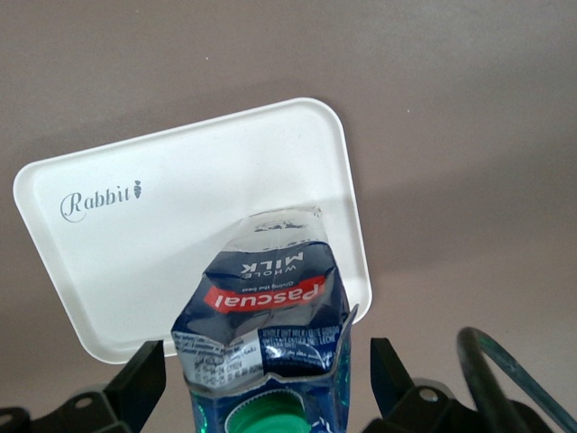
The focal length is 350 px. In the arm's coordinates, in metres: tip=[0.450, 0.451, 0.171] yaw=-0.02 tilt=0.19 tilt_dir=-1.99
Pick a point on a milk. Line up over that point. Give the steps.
Milk: at (265, 333)
Where the gripper would land: (267, 345)
Offset right in the image ≈ 0.004 m
Offset up in the image ≈ 0.029 m
Image right, in the arm's axes = (cos(yaw), sin(yaw)) = (cos(-0.02), sin(-0.02)) = (1.000, -0.020)
Image up, in the arm's axes = (-sin(yaw), cos(yaw)) = (0.020, 1.000)
Move = offset right · image right + offset up · image up = 0.004 · (1.000, -0.020) + 0.029 · (0.020, 1.000) = (0.005, 0.029) m
New position = tip + move = (0.450, 0.451) + (0.005, 0.029) = (0.455, 0.480) m
Length of the move = √(0.005² + 0.029²) = 0.029 m
Lined up before the move (within 0.02 m)? 0.029 ≥ 0.02, so no
